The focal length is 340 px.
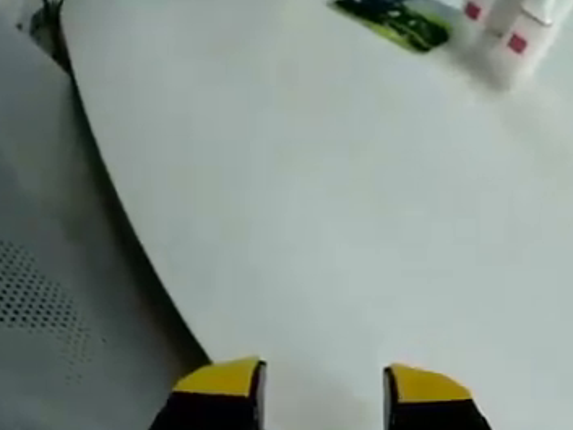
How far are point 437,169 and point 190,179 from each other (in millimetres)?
148

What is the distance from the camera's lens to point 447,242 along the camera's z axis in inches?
6.83

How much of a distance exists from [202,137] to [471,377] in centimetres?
19.9

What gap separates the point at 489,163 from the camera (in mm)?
206

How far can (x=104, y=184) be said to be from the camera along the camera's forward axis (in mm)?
197

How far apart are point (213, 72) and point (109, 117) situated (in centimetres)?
8.2

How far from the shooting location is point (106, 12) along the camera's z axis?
0.946 ft

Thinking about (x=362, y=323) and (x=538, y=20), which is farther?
(x=538, y=20)

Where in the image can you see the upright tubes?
[516,5]

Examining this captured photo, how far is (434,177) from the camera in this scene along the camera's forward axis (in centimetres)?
19.5

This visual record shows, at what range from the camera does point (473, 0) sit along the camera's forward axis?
8.80 inches

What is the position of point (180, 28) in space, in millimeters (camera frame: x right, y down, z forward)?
(-98, -165, 265)

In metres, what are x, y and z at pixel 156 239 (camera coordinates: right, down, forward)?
(-0.066, 0.012, 0.166)

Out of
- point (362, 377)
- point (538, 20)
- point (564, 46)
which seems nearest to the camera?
point (362, 377)

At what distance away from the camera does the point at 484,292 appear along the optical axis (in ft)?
0.522

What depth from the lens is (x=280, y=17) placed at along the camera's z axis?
279mm

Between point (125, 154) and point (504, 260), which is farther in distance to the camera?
point (125, 154)

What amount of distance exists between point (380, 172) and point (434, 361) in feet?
0.358
